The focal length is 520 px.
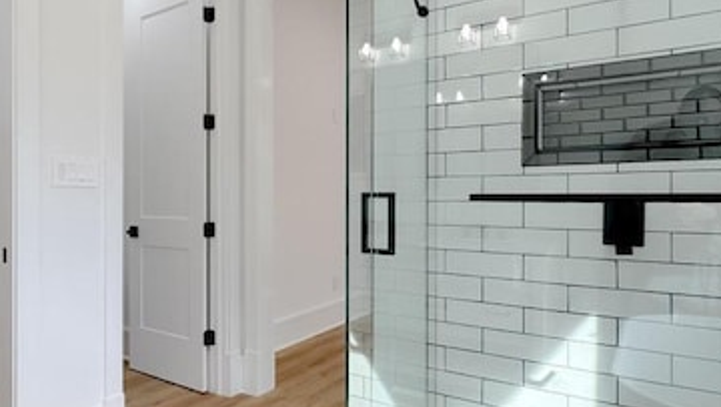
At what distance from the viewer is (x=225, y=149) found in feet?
9.25

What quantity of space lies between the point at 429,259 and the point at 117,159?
4.78 ft

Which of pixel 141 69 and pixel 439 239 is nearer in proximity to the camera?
pixel 439 239

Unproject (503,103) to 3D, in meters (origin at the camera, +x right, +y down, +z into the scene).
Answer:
(0.56, -0.41, 2.23)

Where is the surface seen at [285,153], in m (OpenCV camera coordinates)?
(-0.59, -0.38, 3.90)

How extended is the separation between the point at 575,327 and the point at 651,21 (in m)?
1.15

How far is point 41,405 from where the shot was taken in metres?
1.87

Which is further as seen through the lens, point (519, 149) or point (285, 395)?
point (285, 395)

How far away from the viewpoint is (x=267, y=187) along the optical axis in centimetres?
295

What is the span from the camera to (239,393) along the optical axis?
9.46 feet

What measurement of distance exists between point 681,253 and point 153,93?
9.07 ft

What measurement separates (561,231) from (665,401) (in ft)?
2.20

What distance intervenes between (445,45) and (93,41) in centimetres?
152

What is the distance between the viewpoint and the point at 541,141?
7.15 feet

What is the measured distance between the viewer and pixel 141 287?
10.3 feet

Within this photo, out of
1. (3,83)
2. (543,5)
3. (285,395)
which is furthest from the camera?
(285,395)

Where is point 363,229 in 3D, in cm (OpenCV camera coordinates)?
(0, 9, 185)

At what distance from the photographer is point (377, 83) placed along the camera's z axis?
1907mm

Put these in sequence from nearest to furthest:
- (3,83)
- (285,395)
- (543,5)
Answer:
1. (3,83)
2. (543,5)
3. (285,395)

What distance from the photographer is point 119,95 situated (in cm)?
218

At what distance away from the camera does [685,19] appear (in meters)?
1.96

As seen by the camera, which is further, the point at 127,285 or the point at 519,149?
the point at 127,285

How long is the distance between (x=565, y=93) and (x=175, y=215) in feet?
6.97
